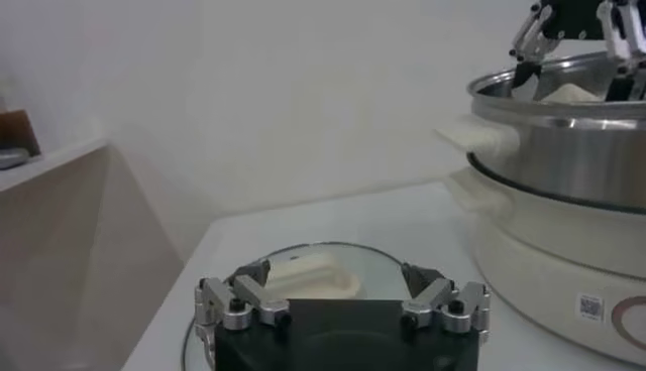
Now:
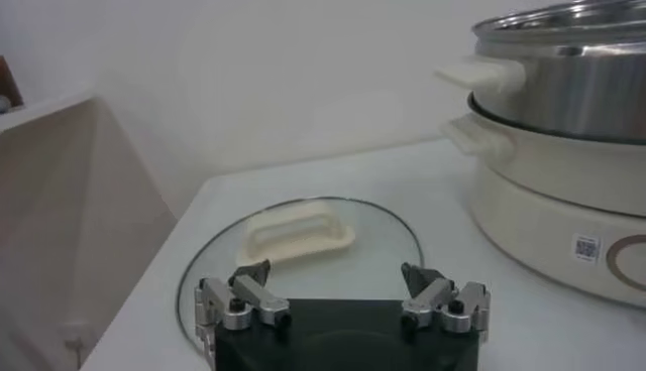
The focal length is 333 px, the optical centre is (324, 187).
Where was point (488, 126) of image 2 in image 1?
[486, 183]
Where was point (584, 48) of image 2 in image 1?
[573, 121]
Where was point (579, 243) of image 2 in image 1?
[583, 301]
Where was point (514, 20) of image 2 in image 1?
[507, 76]
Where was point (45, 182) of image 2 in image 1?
[56, 225]
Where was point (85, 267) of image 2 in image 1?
[90, 308]
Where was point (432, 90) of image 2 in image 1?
[433, 133]
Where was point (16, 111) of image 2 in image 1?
[34, 161]
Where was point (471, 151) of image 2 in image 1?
[472, 208]
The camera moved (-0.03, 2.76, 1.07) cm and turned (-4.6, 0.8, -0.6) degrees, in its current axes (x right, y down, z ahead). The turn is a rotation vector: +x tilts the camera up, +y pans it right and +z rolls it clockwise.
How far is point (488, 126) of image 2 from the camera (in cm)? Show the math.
Same point in image 1: (486, 183)
Lens distortion: small
With the camera's turn undone = (486, 183) rotated by (4.6, -0.8, 0.6) degrees = (481, 158)
Shift in y = 158 - 126 = 32 px
Pixels from centre = 158 - 187 = -29 px
Depth = (focal length × move down - pixels from centre × move ahead) / shift = (333 × 2.76 - (-29) × 1.07) / 32 = (919.08 - (-31.03)) / 32 = 950.11 / 32 = 29.7 cm
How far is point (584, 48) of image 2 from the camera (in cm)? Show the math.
Same point in image 1: (573, 121)
Lens distortion: small
With the camera's turn undone = (573, 121) rotated by (4.6, -0.8, 0.6) degrees = (571, 96)
Shift in y = 96 - 48 = 48 px
Pixels from centre = 96 - 187 = -91 px
Depth = (focal length × move down - pixels from centre × move ahead) / shift = (333 × 2.76 - (-91) × 1.07) / 48 = (919.08 - (-97.37)) / 48 = 1016.45 / 48 = 21.2 cm
